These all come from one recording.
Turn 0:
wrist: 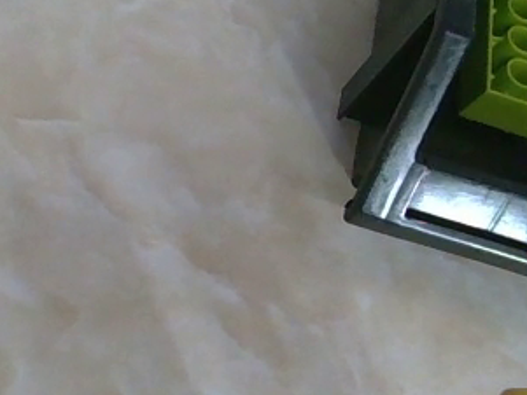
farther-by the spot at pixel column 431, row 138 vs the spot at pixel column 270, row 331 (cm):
5
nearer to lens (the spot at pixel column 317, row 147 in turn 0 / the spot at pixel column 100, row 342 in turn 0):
spot at pixel column 100, row 342 in turn 0
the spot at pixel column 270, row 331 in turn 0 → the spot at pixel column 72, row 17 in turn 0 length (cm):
14
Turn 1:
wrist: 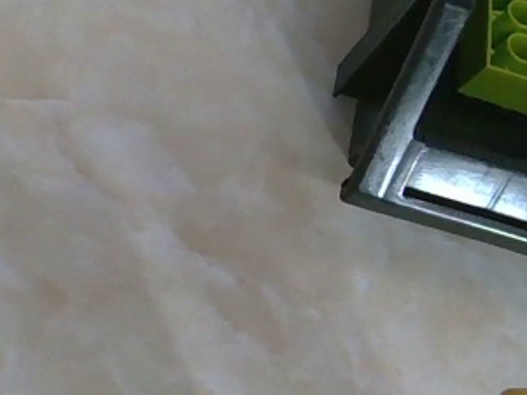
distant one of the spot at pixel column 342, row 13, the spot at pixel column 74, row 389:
spot at pixel column 342, row 13
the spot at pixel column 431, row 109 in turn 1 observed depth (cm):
27
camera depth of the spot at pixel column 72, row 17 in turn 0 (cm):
25
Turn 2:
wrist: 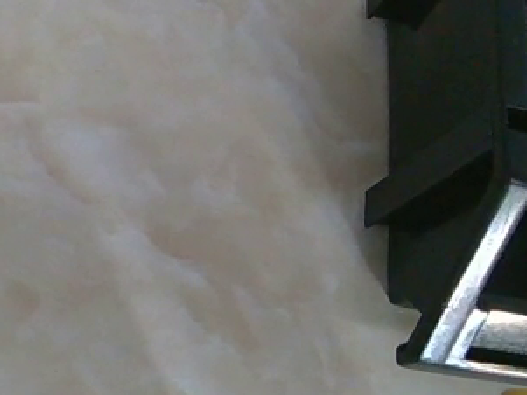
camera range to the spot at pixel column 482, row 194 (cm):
20
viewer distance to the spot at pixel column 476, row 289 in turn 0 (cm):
26
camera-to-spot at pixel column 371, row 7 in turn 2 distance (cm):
29
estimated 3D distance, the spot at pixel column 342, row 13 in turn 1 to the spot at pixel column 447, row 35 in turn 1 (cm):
9
